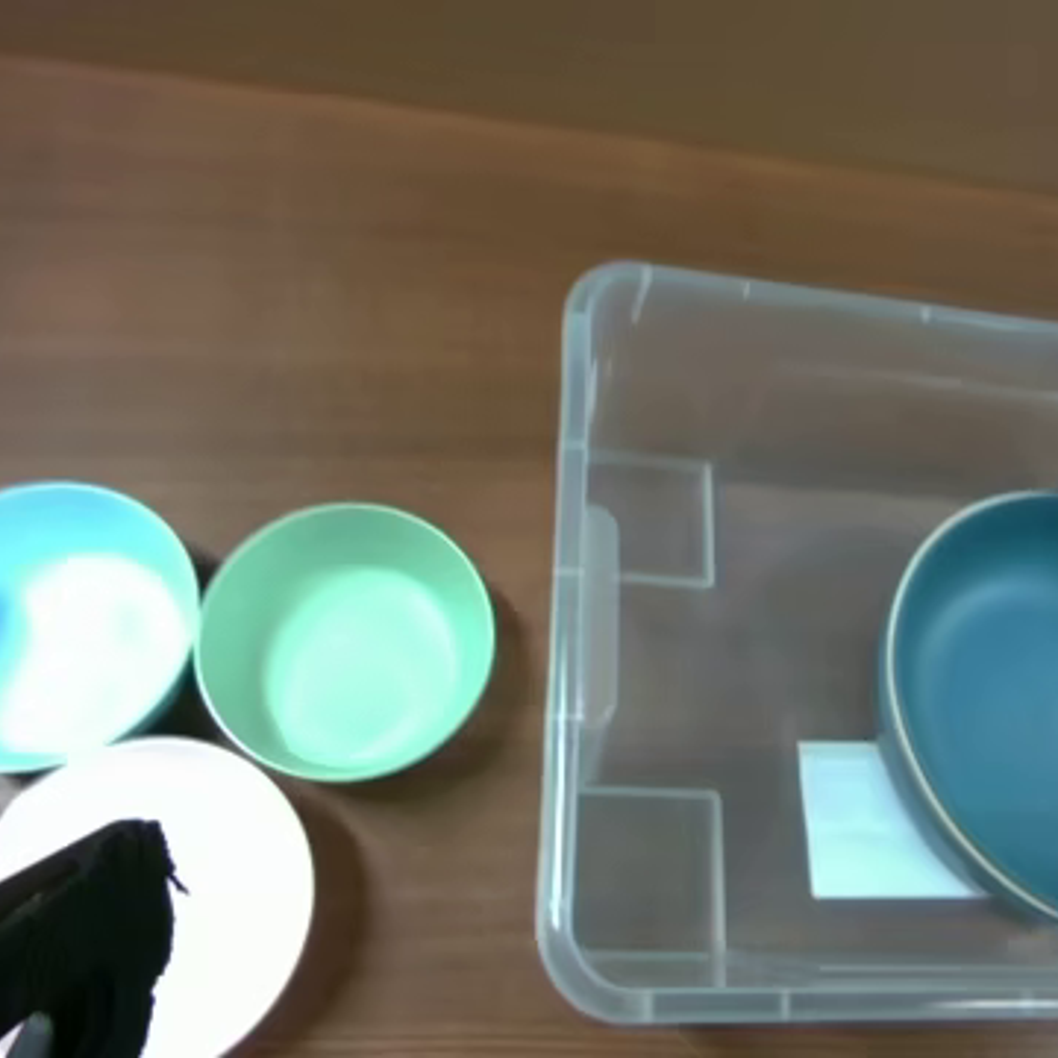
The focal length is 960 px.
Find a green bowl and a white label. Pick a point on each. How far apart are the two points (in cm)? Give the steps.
Green bowl: pixel (345, 639), depth ≈ 43.5 cm
White label: pixel (871, 818), depth ≈ 44.3 cm
Difference across the image ≈ 25.6 cm
Depth difference = 44.3 - 43.5 = 0.8 cm
Total distance = √(difference across the image² + depth difference²) = √(25.6² + 0.8²) = 25.6 cm
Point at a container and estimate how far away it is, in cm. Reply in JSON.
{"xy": [571, 589], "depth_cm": 32.7}
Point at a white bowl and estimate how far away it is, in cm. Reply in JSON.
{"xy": [239, 886], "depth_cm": 38.3}
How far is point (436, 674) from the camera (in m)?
0.436
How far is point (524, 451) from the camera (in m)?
0.493
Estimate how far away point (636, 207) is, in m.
0.575
